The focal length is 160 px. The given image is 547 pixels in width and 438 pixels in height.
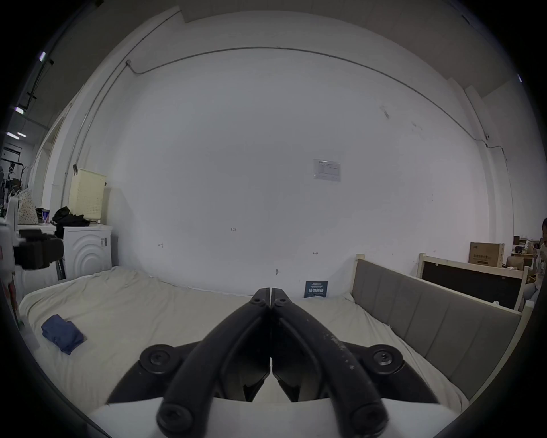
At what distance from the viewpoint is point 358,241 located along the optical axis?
117.6 cm

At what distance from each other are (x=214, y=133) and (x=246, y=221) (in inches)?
31.53

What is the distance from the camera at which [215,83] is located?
3.941 ft

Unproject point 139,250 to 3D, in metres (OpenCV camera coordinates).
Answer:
(-1.238, 0.285, 1.134)

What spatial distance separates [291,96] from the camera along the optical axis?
1.215 m

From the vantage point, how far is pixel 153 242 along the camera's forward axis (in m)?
1.140

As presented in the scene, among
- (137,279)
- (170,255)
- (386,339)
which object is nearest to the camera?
(386,339)

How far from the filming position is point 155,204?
115.4 centimetres

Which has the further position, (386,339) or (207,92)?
(207,92)

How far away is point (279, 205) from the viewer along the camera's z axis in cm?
117.5

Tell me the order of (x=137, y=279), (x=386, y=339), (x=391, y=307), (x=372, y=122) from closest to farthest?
(x=386, y=339) → (x=391, y=307) → (x=137, y=279) → (x=372, y=122)

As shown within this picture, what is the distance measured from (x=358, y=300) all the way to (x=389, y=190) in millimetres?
973

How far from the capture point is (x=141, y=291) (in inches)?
28.95

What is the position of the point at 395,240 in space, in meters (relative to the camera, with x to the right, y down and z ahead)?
(1.085, 0.186, 1.180)

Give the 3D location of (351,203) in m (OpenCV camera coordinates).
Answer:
(0.622, -0.127, 1.189)

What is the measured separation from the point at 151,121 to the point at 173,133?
424mm

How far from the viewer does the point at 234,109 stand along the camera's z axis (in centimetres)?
119.5

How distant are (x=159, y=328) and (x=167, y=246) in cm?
79.5

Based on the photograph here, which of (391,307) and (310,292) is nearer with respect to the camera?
(391,307)

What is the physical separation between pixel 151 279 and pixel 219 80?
6.401 ft

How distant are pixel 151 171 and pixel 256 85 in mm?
1283

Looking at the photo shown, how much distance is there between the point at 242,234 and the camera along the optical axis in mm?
1159

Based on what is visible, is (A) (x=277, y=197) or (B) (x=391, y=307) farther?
(A) (x=277, y=197)
